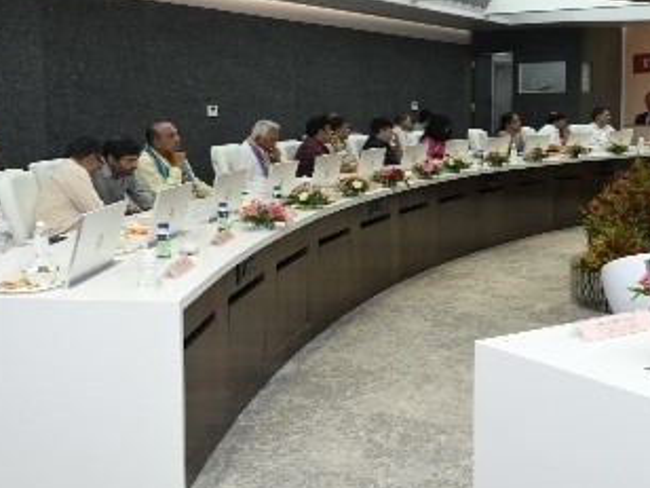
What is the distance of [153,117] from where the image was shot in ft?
31.9

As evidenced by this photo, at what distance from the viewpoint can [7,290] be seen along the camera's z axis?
3.26 metres

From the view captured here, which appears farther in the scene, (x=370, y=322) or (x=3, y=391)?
(x=370, y=322)

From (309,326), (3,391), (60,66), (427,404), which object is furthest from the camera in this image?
(60,66)

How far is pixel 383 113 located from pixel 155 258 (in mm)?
10671

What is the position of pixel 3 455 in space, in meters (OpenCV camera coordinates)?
(-1.13, 0.74, 3.27)

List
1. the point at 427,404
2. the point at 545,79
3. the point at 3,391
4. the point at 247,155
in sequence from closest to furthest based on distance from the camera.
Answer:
the point at 3,391 < the point at 427,404 < the point at 247,155 < the point at 545,79

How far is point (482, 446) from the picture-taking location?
2.45m

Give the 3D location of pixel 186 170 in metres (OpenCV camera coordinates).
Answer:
(-1.10, -0.59, 7.23)

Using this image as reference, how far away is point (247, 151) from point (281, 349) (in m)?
2.63

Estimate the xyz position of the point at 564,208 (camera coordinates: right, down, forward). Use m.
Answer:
(2.64, -0.40, 10.10)

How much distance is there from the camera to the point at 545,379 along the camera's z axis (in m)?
2.28

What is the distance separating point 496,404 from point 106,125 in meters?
7.44

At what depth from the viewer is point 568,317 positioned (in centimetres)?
611

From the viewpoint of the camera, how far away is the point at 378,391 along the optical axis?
4607mm

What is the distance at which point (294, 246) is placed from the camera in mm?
5231

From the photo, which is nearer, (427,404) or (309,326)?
(427,404)

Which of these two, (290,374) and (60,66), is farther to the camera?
(60,66)

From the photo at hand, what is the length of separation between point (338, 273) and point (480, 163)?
10.7 ft

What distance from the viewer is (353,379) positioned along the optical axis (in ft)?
15.8

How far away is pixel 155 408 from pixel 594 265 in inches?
152

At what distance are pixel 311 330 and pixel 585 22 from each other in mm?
10436

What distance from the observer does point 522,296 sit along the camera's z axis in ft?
22.2
